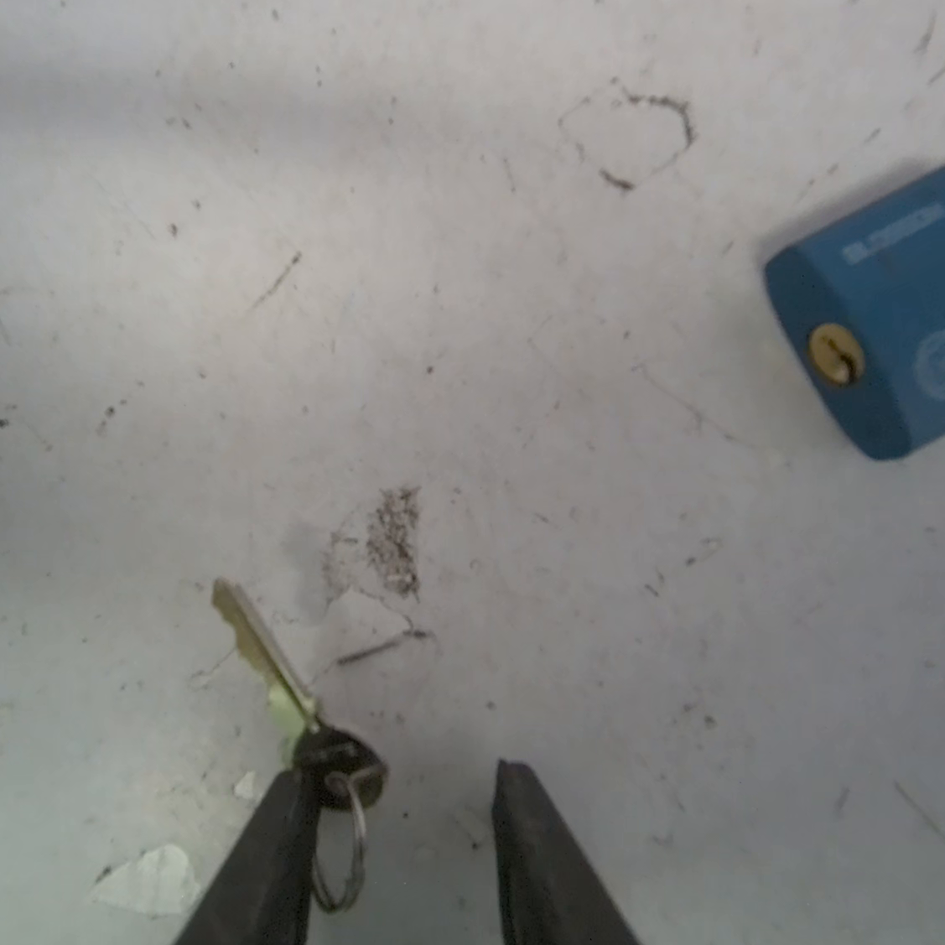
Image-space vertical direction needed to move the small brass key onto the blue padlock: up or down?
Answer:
up
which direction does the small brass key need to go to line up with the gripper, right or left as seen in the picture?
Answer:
right
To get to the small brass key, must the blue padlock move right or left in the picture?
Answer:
left
